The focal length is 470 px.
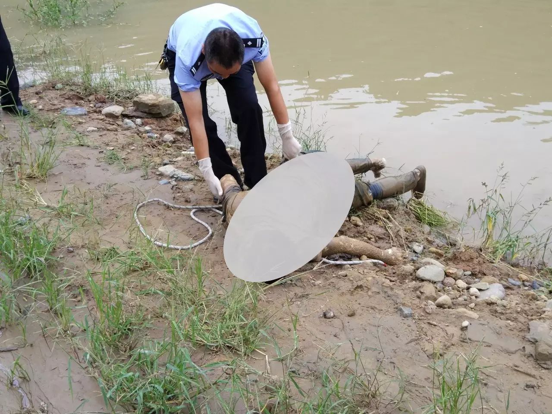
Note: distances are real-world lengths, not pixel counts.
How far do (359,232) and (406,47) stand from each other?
12.8 ft

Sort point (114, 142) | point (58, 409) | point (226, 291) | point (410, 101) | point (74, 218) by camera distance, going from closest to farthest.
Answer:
point (58, 409) → point (226, 291) → point (74, 218) → point (114, 142) → point (410, 101)

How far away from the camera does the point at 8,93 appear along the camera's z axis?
3.76m

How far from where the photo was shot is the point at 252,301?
207 cm

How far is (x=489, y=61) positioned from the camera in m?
5.43

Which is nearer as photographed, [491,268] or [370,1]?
[491,268]

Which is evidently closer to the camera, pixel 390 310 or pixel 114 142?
pixel 390 310

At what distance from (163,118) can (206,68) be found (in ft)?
6.25

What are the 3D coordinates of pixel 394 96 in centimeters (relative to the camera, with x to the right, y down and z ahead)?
(121, -113, 482)

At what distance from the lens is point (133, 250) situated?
2250mm

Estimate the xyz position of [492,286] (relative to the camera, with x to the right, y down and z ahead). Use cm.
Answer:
(110, 41, 240)

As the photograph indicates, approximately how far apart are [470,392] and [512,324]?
56 centimetres

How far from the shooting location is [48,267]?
86.2 inches

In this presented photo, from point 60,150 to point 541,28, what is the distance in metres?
6.08

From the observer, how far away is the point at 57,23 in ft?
22.6

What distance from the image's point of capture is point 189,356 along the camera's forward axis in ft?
5.33

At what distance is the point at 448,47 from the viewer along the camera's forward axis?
586 centimetres

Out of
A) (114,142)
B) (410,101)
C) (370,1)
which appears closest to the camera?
(114,142)

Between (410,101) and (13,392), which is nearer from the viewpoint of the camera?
(13,392)

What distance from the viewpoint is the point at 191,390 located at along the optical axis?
165 cm

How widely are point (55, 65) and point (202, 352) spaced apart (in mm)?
4256

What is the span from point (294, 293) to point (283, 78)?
3.62m

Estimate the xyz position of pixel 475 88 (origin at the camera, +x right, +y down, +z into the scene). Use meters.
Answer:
(2.08, -1.23, 4.89)
